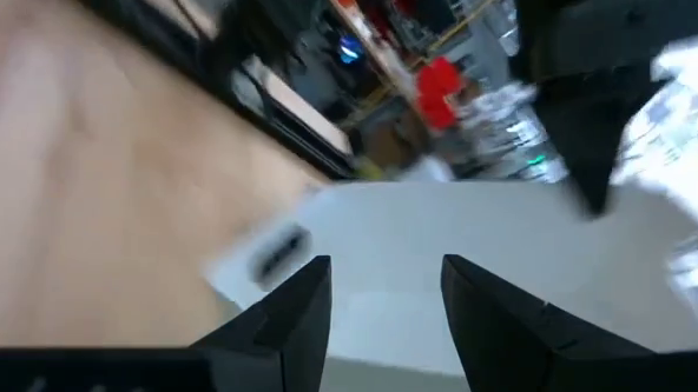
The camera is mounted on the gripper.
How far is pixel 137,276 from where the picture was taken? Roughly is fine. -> about 0.28 metres
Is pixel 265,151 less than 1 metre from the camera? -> yep
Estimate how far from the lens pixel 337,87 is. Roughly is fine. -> about 3.35 metres
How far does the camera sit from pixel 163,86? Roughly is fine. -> about 0.41 metres
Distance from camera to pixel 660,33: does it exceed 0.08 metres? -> yep
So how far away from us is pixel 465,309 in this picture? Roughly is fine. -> about 0.09 metres
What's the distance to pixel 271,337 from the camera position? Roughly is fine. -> about 0.06 metres
